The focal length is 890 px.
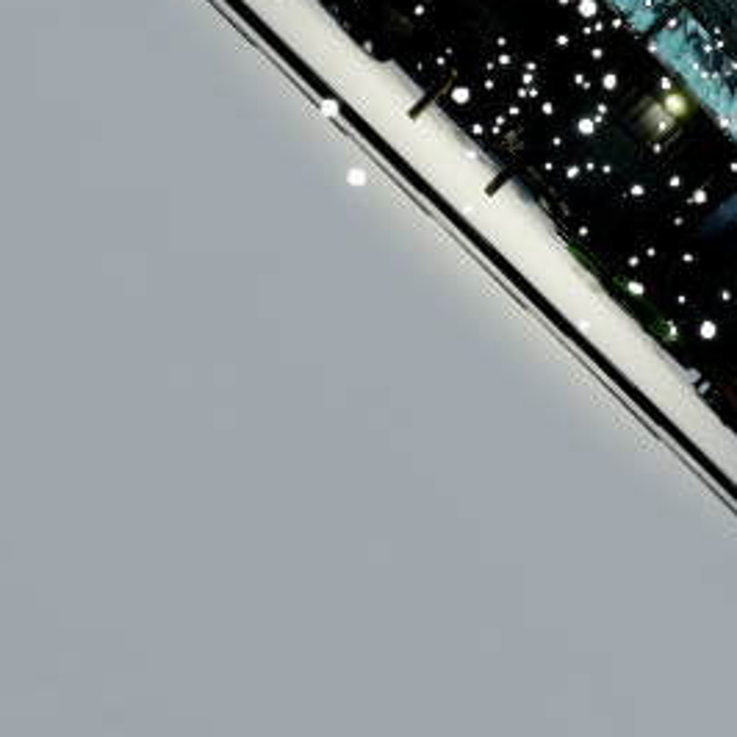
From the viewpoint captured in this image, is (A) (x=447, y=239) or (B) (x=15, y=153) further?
(A) (x=447, y=239)

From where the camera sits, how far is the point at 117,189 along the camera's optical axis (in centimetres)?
530

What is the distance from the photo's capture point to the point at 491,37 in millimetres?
29857

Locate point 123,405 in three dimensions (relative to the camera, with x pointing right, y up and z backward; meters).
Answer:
(-0.95, -0.12, -3.85)

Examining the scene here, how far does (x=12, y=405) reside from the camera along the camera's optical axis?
3396 mm

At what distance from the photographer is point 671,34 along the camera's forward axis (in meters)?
25.6

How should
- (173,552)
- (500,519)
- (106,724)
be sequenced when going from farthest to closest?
(500,519)
(173,552)
(106,724)

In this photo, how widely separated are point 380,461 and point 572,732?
172cm

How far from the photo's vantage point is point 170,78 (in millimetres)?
7656

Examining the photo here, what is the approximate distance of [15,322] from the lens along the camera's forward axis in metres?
3.74

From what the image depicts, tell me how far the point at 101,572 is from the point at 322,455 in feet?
5.80

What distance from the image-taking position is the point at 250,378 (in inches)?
190

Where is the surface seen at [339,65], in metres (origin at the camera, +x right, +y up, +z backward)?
(-0.43, 4.96, -14.17)

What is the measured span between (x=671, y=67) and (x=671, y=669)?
21445mm

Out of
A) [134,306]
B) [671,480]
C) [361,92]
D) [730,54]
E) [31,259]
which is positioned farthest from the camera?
[730,54]

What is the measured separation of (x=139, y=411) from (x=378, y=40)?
1780cm

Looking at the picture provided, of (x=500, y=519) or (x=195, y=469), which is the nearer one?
(x=195, y=469)

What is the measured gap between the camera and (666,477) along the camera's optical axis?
10969 mm

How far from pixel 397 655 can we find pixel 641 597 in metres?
3.56

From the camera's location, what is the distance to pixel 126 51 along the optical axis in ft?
24.0

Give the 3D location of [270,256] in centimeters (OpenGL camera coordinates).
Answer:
(-64, 82, -636)

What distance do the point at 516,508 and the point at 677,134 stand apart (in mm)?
27398
